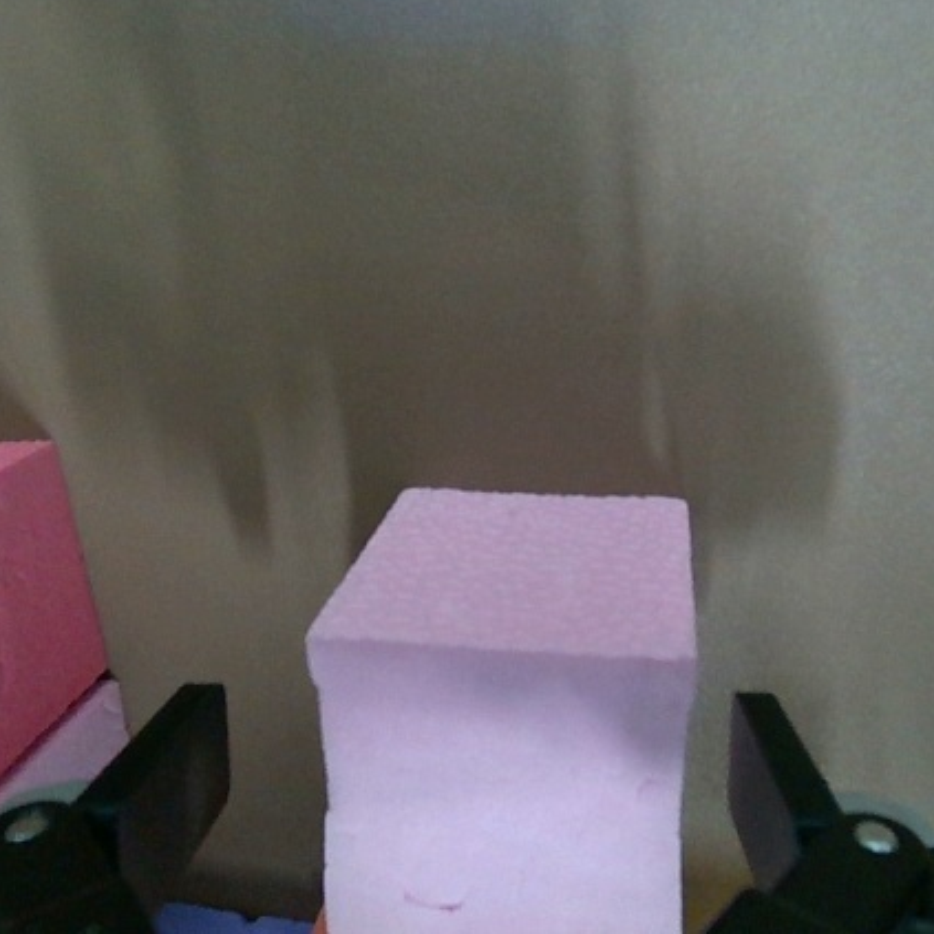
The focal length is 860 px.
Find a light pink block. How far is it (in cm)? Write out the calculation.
Location: (500, 652)
Opposite edges: (321, 712), (687, 712)
Span in pixels = 687 - 321 = 366 px
Actual span ≈ 5.4 cm
Distance = focal length * actual span / span in pixels = 860 * 5.4 / 366 = 12.7 cm
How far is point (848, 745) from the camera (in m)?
0.19
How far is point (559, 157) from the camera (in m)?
0.16
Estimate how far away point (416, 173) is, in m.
0.16
